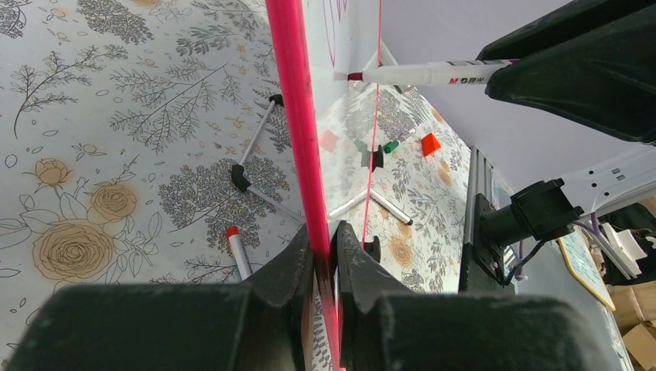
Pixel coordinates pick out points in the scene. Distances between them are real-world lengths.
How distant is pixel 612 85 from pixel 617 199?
41.9cm

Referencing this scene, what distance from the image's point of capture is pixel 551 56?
0.130 m

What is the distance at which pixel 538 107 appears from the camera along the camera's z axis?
147 millimetres

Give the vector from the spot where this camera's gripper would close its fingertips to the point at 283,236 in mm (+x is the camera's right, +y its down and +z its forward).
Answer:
(-40, 25, 159)

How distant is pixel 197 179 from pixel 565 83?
0.839 ft

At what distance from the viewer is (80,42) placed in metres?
0.273

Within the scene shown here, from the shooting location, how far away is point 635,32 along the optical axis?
0.396 feet

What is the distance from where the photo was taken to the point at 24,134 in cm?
21.4

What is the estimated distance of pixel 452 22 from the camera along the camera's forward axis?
72.3cm

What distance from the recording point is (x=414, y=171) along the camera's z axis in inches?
21.76

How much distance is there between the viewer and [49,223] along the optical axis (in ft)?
0.650

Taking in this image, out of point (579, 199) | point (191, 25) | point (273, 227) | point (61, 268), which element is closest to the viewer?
point (61, 268)

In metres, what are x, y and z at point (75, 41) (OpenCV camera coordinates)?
(-0.209, -0.122, 0.270)

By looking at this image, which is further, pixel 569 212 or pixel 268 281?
pixel 569 212

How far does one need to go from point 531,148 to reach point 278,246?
755mm

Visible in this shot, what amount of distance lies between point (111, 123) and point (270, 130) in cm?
15.5

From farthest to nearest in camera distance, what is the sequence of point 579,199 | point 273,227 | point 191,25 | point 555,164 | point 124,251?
1. point 555,164
2. point 579,199
3. point 191,25
4. point 273,227
5. point 124,251

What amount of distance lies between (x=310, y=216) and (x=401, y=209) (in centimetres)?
38.5

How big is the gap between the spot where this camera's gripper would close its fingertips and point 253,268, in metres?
0.143

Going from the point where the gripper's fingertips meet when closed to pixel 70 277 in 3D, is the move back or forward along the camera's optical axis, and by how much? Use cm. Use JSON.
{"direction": "forward", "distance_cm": 4.2}

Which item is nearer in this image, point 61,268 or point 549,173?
point 61,268

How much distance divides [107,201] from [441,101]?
0.757 m

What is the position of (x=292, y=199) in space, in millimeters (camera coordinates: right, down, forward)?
(-38, 11, 338)

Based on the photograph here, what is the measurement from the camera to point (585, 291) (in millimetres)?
830

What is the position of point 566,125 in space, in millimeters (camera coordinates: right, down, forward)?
(542, -145, 752)

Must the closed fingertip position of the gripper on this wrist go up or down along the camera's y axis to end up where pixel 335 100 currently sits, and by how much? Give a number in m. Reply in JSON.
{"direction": "up", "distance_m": 0.050}
